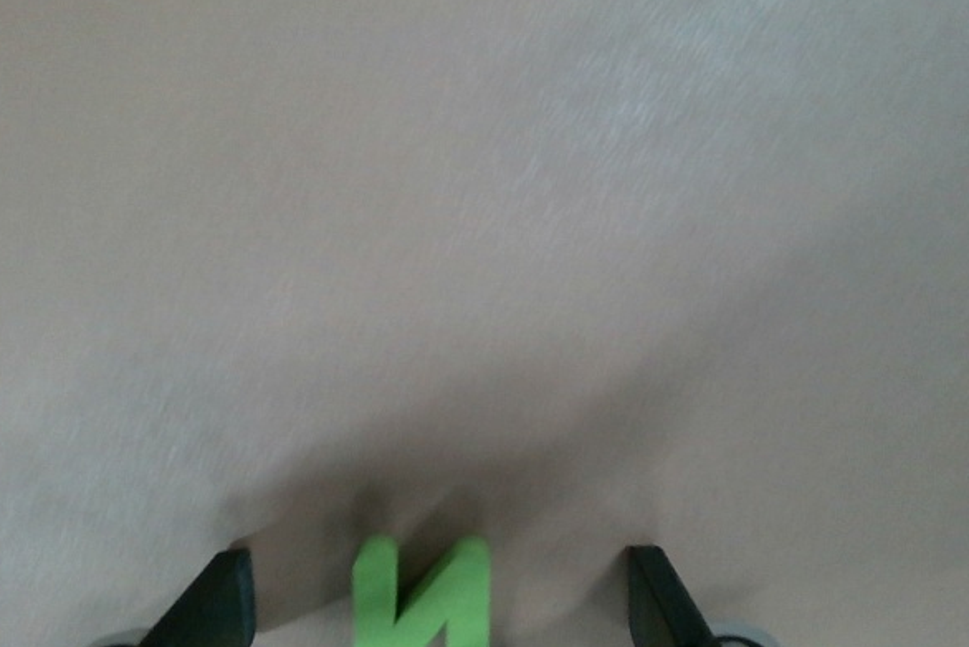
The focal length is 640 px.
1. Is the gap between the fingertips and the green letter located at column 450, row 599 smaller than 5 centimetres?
yes
